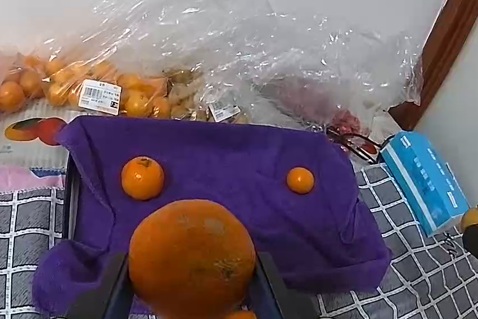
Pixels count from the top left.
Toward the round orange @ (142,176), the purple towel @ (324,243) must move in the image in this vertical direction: up.
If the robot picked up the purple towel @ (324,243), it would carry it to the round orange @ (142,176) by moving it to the left in the frame.
